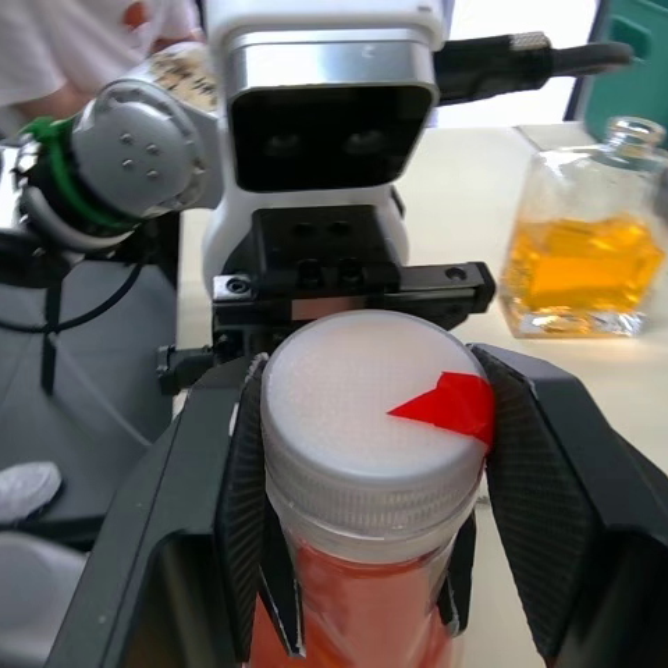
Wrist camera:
breadth of the white cap @ (x=377, y=487):
3.0 centimeters
the white cap @ (x=377, y=487) depth (from camera):
7.6 centimeters
the white cap @ (x=377, y=487) end-to-end length:
4.6 centimeters
